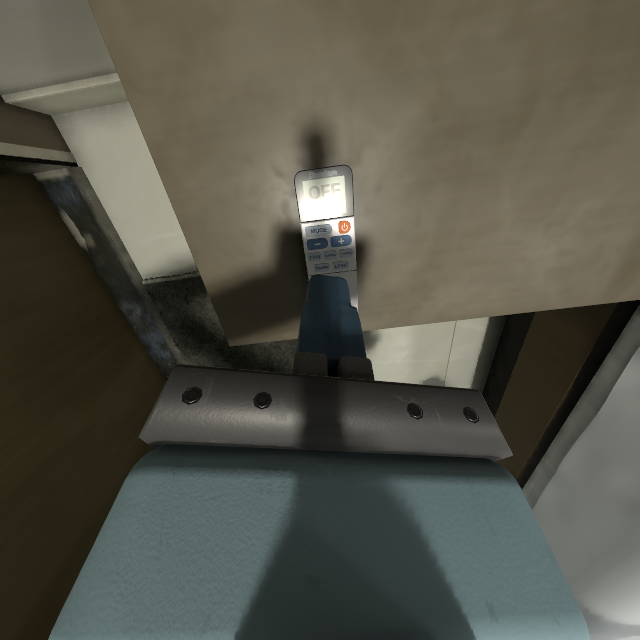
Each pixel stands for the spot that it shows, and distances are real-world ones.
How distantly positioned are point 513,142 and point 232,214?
0.270 metres

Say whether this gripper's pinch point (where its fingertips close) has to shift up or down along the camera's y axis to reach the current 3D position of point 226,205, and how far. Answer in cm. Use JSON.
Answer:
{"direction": "up", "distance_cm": 10.5}

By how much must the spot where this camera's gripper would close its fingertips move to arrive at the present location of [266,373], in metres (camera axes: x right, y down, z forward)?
(-0.017, 0.026, -0.065)

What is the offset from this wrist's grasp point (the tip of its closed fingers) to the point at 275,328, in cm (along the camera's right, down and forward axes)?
(-6.1, 2.2, 17.0)

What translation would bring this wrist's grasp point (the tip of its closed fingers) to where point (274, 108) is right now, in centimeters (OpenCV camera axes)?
(-4.0, -16.8, 6.1)

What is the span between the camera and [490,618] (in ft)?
0.132

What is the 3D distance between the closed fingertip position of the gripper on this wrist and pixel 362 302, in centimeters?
16.1

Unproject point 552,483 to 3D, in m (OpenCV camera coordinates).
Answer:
(0.528, 0.371, 0.517)

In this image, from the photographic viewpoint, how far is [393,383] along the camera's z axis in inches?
2.79

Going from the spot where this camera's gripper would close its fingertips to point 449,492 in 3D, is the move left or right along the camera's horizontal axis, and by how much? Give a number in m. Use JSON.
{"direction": "right", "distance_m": 0.028}

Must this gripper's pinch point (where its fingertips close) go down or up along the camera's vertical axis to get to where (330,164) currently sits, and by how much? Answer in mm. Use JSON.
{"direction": "up", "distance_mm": 134}

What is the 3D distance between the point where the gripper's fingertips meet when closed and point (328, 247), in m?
0.117

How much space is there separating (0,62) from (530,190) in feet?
2.330

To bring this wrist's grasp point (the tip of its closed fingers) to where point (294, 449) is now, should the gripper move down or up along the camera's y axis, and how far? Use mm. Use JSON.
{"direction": "down", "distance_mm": 43}

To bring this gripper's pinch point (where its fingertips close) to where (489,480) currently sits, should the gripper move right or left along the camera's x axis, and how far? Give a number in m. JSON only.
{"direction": "right", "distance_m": 0.040}

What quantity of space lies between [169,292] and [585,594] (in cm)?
119.6

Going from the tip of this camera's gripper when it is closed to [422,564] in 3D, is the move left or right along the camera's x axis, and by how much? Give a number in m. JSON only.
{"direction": "right", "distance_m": 0.018}

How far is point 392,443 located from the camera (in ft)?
0.192

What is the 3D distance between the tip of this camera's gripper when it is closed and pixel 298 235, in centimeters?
14.0

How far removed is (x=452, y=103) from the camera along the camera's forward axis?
0.627 ft
